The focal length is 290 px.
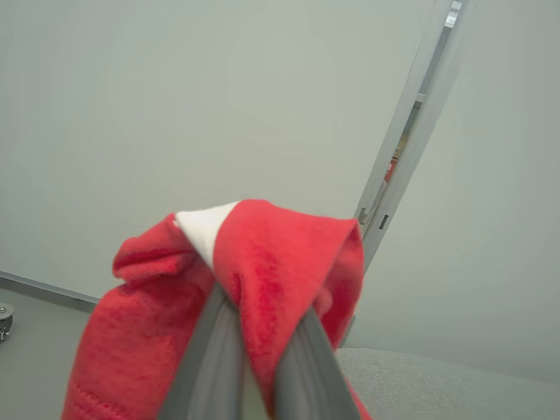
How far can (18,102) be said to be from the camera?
21.65 inches

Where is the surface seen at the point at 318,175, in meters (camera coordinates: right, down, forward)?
(0.082, -0.076, 0.638)

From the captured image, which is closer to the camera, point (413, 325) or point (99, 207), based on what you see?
point (99, 207)

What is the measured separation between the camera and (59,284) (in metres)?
0.699

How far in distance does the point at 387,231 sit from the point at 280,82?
406 mm

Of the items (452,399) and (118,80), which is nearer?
(452,399)

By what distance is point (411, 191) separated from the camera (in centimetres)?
65.6

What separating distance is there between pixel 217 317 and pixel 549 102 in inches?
31.28

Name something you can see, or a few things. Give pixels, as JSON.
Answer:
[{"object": "cloth", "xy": [283, 251]}]

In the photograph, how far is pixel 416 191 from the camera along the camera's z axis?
0.656 metres

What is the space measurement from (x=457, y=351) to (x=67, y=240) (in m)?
1.048

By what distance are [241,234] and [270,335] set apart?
0.096ft

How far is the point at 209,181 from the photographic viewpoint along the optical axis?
629 millimetres

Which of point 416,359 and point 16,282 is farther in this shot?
point 16,282

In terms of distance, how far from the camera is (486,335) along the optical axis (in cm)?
78.1

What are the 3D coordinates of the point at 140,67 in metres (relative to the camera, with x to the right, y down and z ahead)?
(-0.277, -0.286, 0.540)

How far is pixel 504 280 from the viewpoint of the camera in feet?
2.396

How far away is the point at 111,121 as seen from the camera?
57.4cm
